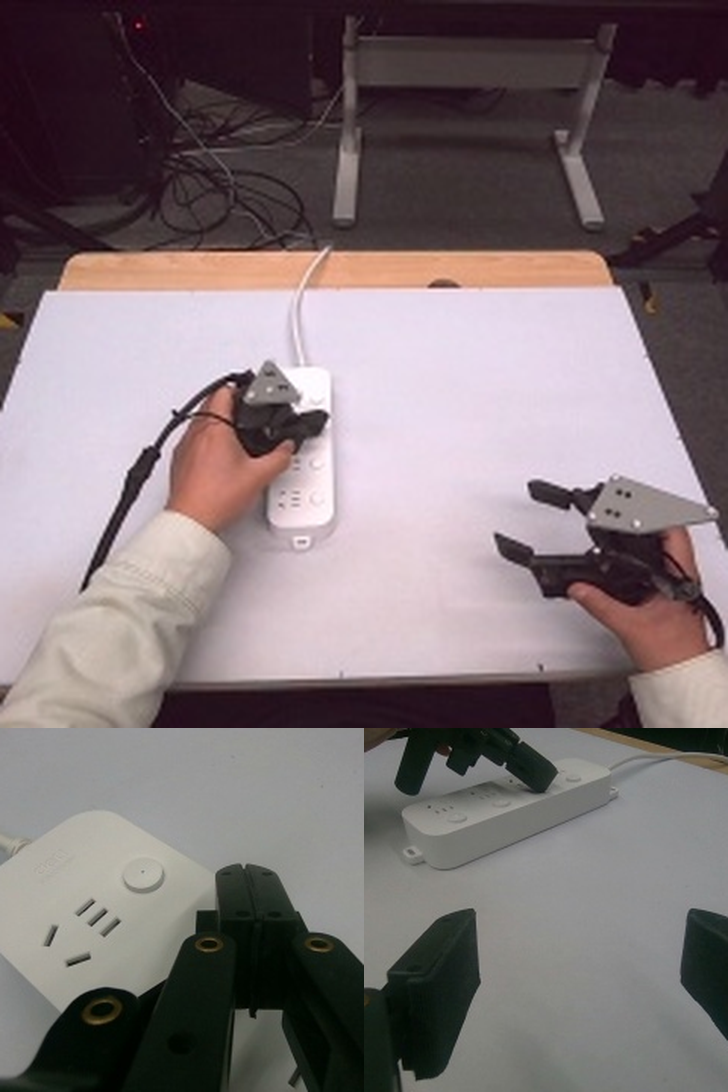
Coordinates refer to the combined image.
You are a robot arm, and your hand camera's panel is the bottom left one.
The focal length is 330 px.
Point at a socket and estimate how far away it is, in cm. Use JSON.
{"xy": [81, 928], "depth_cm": 10.9}
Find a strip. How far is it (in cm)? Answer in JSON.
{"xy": [20, 918], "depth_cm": 11.1}
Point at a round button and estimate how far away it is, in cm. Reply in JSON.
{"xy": [143, 874], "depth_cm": 11.9}
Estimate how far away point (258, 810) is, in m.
0.185
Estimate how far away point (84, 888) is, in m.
0.118
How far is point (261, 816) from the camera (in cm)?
18.2
